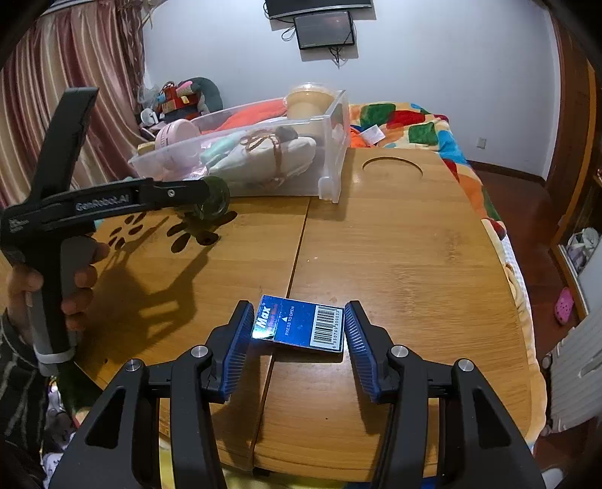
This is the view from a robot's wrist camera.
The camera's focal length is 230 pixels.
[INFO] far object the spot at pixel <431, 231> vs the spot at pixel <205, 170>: The spot at pixel <205, 170>
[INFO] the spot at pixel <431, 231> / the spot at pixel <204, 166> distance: 22.1 centimetres
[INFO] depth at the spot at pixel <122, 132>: 133.3 centimetres
